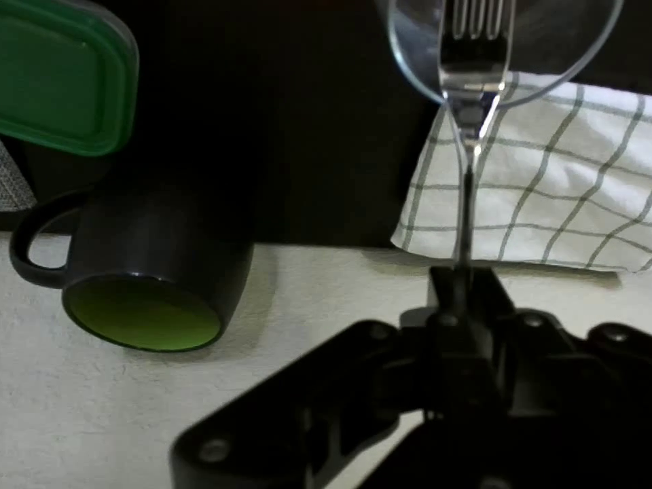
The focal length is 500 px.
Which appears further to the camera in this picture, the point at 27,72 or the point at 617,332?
the point at 27,72

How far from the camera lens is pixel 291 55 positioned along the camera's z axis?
0.922ft

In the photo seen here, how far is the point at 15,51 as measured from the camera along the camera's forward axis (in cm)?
25.1

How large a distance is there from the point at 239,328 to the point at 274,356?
0.035 meters

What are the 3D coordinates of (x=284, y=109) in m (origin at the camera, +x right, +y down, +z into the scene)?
(-0.025, -0.083, 0.310)

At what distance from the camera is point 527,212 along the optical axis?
351 millimetres

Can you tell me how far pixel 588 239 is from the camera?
36.6 centimetres

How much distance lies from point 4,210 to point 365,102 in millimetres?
283

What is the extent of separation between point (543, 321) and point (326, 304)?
0.273 metres

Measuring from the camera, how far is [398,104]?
0.990 feet

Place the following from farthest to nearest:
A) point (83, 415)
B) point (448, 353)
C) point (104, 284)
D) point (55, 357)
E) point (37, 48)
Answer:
point (55, 357), point (83, 415), point (104, 284), point (37, 48), point (448, 353)

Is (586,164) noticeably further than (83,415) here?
No

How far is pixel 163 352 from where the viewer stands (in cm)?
35.8

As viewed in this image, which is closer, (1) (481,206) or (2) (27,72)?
(2) (27,72)

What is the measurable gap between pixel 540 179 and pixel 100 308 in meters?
0.283

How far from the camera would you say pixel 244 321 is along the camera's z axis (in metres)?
0.377

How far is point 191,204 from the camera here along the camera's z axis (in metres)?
0.299

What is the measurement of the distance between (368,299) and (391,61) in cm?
18.6

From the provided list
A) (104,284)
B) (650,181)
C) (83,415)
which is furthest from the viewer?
(83,415)

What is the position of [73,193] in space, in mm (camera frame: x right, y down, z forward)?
(-162, -33, 338)

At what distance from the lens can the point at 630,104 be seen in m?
0.280

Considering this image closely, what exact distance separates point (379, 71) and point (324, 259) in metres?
0.174

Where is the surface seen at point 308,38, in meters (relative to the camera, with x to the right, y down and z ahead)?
(-0.009, -0.112, 0.272)
